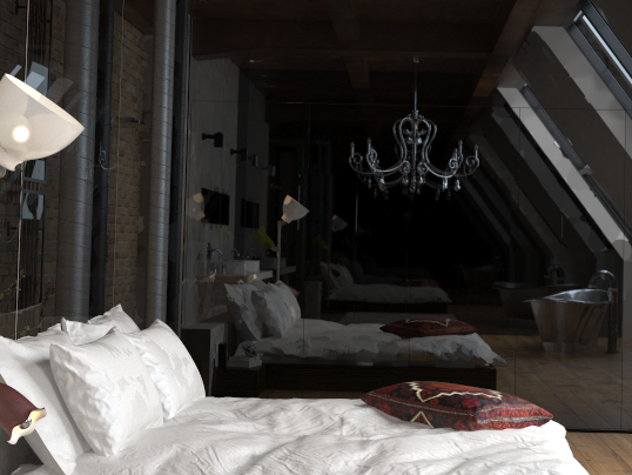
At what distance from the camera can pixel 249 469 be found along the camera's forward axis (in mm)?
3466

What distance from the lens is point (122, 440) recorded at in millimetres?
3560

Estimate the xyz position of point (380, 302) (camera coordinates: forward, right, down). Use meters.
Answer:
(6.51, 0.40, 0.41)

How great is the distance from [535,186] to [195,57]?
7.50ft

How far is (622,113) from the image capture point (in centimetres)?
639

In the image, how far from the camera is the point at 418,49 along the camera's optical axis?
6.50 metres

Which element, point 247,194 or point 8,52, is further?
point 247,194

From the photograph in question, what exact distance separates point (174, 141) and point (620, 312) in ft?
9.81

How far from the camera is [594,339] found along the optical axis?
6.40 m

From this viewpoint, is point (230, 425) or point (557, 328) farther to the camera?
point (557, 328)

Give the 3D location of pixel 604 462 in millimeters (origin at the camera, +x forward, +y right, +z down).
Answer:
(5456, 1525, 1189)

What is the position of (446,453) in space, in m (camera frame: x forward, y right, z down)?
(3.74, 0.47, 0.77)

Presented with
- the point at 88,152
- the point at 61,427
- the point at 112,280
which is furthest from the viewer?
the point at 112,280

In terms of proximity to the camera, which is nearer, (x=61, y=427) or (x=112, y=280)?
(x=61, y=427)

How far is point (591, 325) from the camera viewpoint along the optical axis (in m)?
6.40

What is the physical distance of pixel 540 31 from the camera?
6435 mm

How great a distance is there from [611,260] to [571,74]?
119 centimetres

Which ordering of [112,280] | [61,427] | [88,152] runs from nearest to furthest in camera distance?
[61,427] → [88,152] → [112,280]

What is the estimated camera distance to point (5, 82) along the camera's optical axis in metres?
2.93

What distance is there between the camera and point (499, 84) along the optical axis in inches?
254

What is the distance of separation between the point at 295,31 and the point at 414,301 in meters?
1.86

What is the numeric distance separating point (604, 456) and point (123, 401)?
3040 mm

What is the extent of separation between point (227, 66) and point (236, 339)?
171 cm
